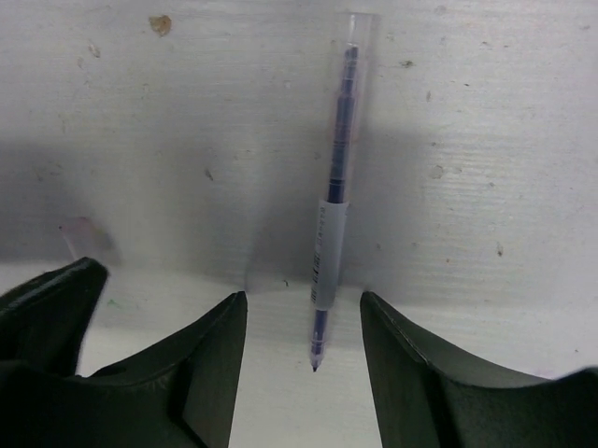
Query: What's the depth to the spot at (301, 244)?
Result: 13.8 cm.
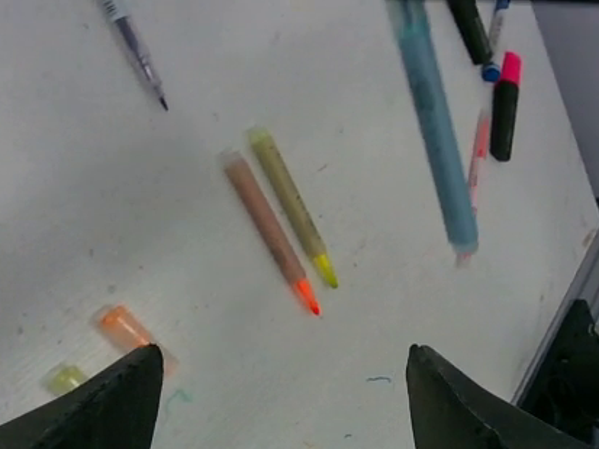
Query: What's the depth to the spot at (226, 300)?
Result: 29.8 cm.
